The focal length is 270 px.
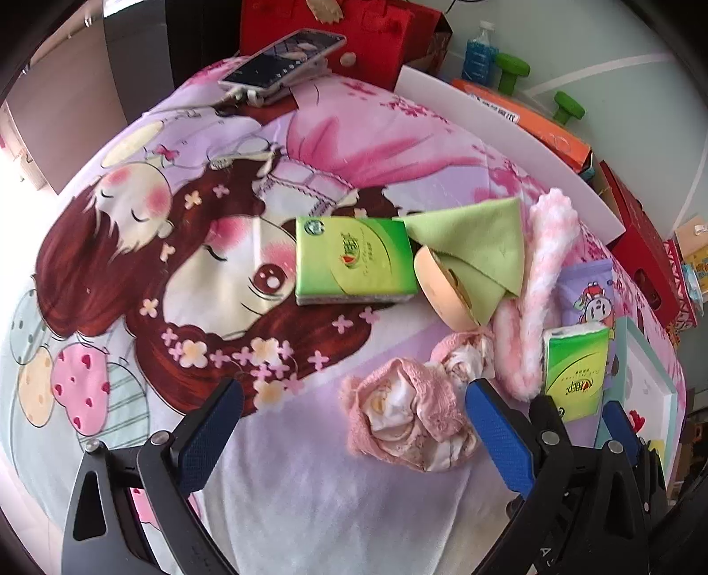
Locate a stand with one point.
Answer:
(275, 93)

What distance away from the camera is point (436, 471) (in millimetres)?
128

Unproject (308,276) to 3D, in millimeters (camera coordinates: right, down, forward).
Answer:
(-22, -14, 133)

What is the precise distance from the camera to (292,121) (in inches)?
8.04

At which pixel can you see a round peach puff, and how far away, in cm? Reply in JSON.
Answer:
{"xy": [438, 288], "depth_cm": 12.8}

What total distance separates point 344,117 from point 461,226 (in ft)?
0.563

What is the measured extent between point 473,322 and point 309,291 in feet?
0.278

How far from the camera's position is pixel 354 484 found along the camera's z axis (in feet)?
0.390

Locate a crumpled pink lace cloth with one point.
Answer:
(407, 420)

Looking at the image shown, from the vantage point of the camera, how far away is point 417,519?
0.379 feet

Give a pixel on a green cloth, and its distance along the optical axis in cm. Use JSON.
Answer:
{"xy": [478, 248], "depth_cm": 15.4}

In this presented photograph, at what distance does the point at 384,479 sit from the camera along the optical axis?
122 millimetres

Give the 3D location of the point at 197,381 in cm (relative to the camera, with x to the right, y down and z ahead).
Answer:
(-8.2, 4.0, 12.3)

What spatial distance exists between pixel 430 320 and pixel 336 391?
7.0cm

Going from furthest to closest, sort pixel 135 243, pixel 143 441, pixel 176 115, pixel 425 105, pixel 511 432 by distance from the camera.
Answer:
pixel 425 105
pixel 176 115
pixel 135 243
pixel 143 441
pixel 511 432

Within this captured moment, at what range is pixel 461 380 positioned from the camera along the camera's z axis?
0.381 feet

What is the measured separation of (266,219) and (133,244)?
96mm

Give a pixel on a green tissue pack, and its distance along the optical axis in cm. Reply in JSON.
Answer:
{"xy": [354, 261], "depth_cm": 13.9}

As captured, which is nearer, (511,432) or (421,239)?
(511,432)

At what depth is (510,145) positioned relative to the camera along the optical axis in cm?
27.0

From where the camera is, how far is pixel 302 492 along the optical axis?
113mm

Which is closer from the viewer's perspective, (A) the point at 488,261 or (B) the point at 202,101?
(A) the point at 488,261
